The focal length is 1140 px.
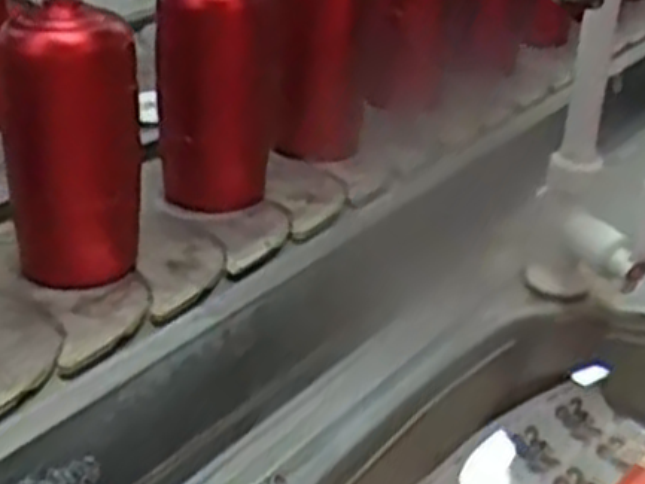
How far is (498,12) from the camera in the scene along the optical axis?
3.473 ft

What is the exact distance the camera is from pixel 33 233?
0.69 m

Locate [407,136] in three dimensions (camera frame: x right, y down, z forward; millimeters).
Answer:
(73, -92, 992)

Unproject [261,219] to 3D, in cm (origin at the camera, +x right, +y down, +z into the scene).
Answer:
(-4.3, -1.6, 79.9)

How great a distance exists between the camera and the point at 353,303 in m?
0.76

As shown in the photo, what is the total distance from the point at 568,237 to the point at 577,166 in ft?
0.17

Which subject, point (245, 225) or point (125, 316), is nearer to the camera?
point (125, 316)

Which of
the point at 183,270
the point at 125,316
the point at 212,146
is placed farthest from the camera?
the point at 212,146

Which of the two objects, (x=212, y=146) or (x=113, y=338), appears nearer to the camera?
(x=113, y=338)

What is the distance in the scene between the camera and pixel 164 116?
79.1 centimetres

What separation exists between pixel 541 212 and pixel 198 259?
8.76 inches

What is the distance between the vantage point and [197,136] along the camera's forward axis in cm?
78.9

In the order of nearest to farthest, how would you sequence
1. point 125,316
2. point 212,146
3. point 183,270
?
point 125,316 → point 183,270 → point 212,146

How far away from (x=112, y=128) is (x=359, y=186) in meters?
0.25

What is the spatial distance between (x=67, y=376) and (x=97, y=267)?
4.00 inches

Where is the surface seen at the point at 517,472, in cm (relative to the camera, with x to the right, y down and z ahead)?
(11.2, 13.4, 67.7)

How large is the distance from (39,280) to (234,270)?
0.12 m

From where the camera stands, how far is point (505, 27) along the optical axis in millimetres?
1085

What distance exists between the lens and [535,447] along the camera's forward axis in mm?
700

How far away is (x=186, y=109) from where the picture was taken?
77.8 centimetres

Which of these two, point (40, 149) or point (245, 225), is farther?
point (245, 225)

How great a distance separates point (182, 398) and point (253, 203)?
0.834ft

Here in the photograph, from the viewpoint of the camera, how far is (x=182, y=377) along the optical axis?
2.016 feet
